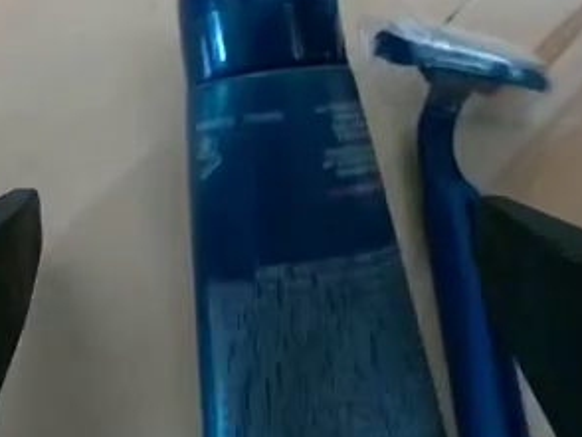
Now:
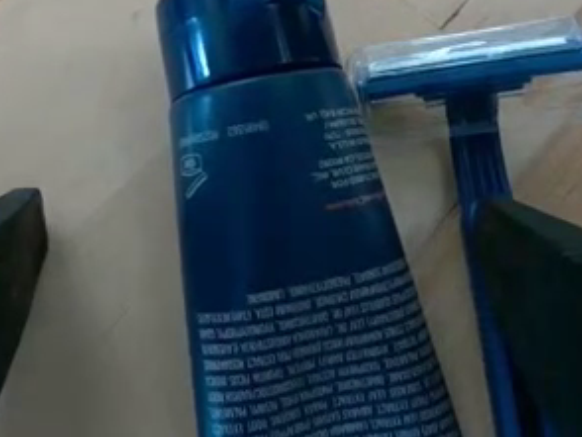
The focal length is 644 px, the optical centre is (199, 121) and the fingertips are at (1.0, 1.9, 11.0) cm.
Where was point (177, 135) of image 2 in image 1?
[193, 120]
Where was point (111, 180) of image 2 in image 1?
[125, 159]
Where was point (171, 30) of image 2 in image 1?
[191, 21]
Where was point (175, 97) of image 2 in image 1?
[192, 84]
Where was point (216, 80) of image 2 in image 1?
[233, 71]
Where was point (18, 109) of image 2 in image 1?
[38, 88]
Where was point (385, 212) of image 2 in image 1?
[381, 201]
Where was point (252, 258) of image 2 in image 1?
[258, 239]
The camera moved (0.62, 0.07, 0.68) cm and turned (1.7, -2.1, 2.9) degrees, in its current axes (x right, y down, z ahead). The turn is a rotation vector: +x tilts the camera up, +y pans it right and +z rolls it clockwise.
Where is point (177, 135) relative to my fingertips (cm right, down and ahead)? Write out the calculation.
Same point in image 1: (193, 120)
Lens distortion: small
Corrected for the turn = (193, 120) rotated by (-1.7, 2.1, -2.9) degrees = (217, 139)
Disparity in x = 217 - 177 = 40 px
Pixels from centre = 217 - 199 = 18 px
Depth = (focal length × move right - pixels from centre × move ahead) / disparity = (644 × 0.62 - 18 × 0.68) / 40 = (399.28 - 12.24) / 40 = 387.04 / 40 = 9.7 cm
Right of the camera = (x - centre x) × depth / focal length = (177 - 199) × 9.7 / 644 = -0.3 cm
Down from the camera = (y - centre y) × depth / focal length = (135 - 121) × 9.7 / 644 = 0.2 cm
From the fingertips = (right, down, depth) - fingertips = (-0.3, 0.2, 9.7) - (1.0, 1.9, 11.0) = (-1.3, -1.7, -1.3) cm
Would closing now pinch that exact spot? no
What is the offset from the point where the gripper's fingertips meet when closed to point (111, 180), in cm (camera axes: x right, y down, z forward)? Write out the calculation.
Same point in image 1: (125, 159)
Lens distortion: small
Corrected for the turn = (125, 159) rotated by (-1.7, 2.1, -2.9) degrees = (151, 181)
Disparity in x = 151 - 111 = 40 px
Pixels from centre = 151 - 199 = -48 px
Depth = (focal length × move right - pixels from centre × move ahead) / disparity = (644 × 0.62 - (-48) × 0.68) / 40 = (399.28 - (-32.64)) / 40 = 431.92 / 40 = 10.8 cm
Right of the camera = (x - centre x) × depth / focal length = (111 - 199) × 10.8 / 644 = -1.5 cm
Down from the camera = (y - centre y) × depth / focal length = (180 - 121) × 10.8 / 644 = 1.0 cm
From the fingertips = (right, down, depth) - fingertips = (-1.5, 1.0, 10.8) - (1.0, 1.9, 11.0) = (-2.5, -0.9, -0.2) cm
Would closing now pinch that exact spot? maybe
